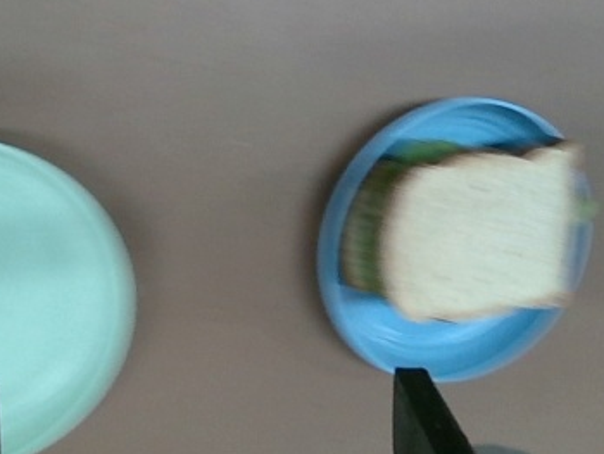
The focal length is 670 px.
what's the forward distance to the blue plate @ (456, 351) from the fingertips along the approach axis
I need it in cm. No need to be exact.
30 cm.
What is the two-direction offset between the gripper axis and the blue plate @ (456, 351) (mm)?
Right 162 mm, down 119 mm.
